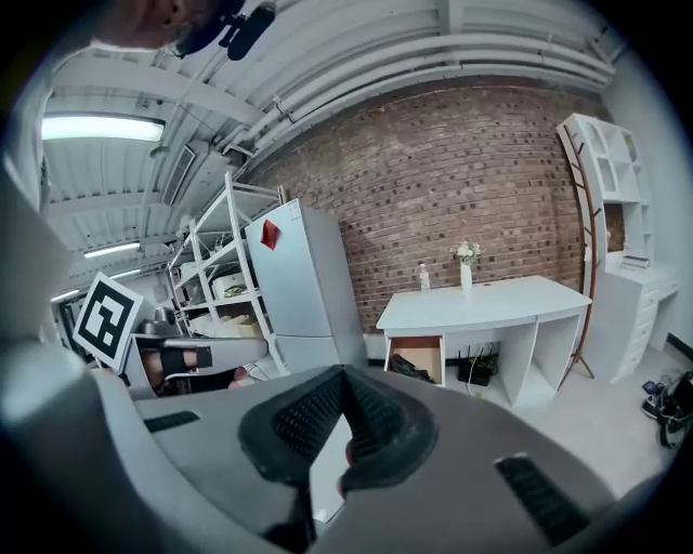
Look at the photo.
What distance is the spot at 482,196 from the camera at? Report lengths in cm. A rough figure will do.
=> 91 centimeters.
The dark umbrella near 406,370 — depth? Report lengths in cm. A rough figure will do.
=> 75 centimeters or so.
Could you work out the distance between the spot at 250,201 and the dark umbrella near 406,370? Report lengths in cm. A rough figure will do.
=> About 174 centimeters apart.
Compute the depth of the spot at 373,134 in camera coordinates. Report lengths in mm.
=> 1081 millimeters from the camera.
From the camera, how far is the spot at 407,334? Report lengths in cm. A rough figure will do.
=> It's 81 centimeters away.
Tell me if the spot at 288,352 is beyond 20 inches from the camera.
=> Yes
